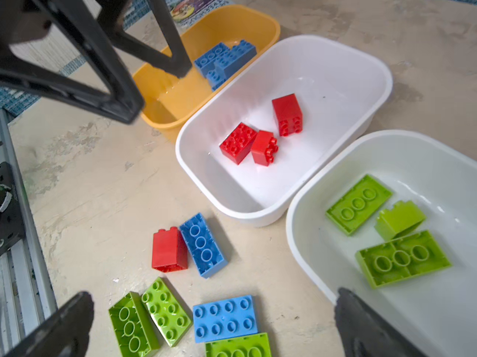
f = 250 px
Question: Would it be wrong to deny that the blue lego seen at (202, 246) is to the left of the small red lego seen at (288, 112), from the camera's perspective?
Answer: Yes

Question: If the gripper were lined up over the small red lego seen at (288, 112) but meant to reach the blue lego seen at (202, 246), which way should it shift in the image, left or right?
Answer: Left

